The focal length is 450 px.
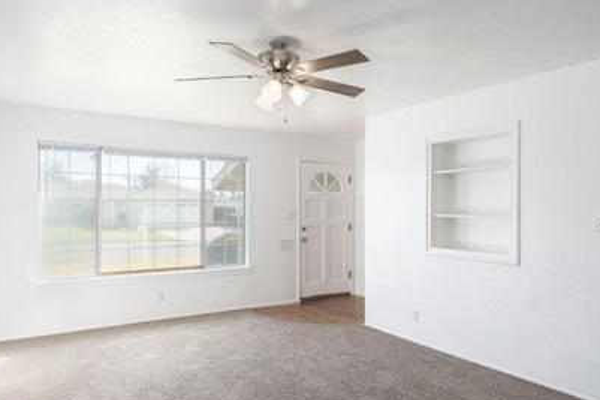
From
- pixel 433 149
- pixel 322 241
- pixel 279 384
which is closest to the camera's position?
pixel 279 384

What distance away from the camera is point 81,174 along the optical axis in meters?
5.14

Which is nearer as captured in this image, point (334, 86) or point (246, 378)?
point (334, 86)

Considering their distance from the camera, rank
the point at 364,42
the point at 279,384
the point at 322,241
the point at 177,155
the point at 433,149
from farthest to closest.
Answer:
the point at 322,241 → the point at 177,155 → the point at 433,149 → the point at 279,384 → the point at 364,42

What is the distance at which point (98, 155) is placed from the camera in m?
5.22

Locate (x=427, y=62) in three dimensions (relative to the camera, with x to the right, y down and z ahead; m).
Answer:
(0.92, -0.99, 3.26)

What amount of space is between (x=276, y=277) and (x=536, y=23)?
15.3 feet

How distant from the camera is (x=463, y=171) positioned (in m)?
4.26

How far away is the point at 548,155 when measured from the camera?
11.4 ft

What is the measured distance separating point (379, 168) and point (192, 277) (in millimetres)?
2678

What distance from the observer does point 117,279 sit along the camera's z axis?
17.2ft

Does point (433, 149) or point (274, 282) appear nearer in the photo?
point (433, 149)

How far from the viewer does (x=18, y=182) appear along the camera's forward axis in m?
4.78

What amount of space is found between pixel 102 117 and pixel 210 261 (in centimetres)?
216

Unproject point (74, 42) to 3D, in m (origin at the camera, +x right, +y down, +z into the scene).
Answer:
(-1.44, -1.00, 2.99)

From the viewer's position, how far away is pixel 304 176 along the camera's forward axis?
21.6ft

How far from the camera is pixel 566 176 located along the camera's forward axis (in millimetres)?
3338

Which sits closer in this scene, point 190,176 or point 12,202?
point 12,202

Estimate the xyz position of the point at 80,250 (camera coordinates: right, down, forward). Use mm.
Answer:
(-2430, 569, 5121)

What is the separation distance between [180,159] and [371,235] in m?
2.55

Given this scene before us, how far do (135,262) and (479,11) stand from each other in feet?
14.9

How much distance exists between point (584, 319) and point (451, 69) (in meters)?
2.08

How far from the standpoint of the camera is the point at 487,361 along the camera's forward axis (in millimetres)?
3858
